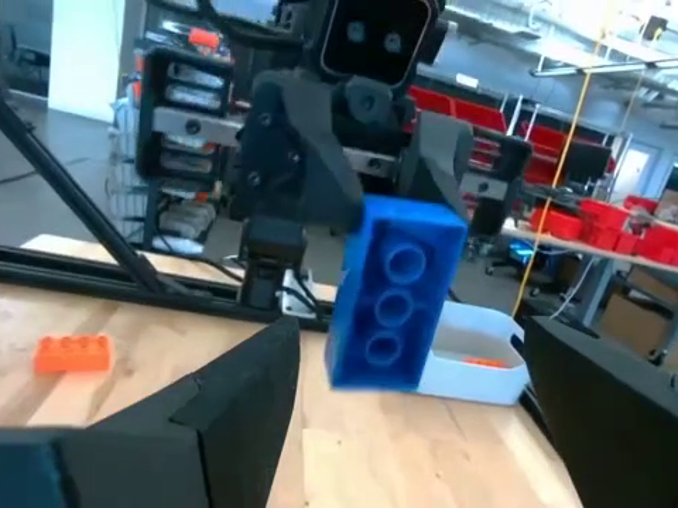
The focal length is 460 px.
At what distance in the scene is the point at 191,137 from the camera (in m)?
0.196

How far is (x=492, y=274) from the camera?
4162 millimetres

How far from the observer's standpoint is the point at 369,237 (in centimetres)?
14.0

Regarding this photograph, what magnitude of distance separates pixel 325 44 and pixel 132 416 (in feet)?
0.640

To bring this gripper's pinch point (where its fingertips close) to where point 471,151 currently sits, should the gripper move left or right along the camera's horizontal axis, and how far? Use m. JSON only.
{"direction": "right", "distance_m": 0.045}

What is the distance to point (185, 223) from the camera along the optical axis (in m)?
2.800

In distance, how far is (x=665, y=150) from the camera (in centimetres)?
465.9

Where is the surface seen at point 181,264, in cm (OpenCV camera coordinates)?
(-25.0, 1.7, 74.5)

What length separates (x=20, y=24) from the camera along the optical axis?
4769 millimetres

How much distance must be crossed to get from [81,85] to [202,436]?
18.934ft

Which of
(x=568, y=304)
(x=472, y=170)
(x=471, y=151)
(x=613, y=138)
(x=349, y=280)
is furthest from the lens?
(x=613, y=138)

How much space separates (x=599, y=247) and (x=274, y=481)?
2.707 meters

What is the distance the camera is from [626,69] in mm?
4432

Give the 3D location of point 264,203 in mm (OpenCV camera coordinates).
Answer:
(-31, -21, 197)

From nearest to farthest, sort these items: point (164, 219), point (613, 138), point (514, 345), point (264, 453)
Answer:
point (264, 453) < point (514, 345) < point (164, 219) < point (613, 138)

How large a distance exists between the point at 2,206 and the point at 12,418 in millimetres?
3169

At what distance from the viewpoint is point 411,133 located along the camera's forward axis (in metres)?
0.224

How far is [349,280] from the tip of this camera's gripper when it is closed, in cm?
4.8

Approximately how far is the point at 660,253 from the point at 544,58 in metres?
2.808

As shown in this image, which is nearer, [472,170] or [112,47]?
[472,170]

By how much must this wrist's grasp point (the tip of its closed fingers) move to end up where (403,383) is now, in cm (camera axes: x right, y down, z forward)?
(0.5, 2.7, 5.2)

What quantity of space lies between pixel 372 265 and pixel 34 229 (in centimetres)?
315.3

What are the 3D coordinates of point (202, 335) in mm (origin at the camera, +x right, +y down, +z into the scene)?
(-170, 102, 583)

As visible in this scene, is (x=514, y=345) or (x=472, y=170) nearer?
(x=472, y=170)

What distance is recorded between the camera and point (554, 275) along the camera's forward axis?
3811 mm

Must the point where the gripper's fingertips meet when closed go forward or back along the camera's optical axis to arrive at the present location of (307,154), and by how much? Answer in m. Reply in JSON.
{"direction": "forward", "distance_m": 0.060}

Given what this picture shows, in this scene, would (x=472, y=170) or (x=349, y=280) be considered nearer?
(x=349, y=280)
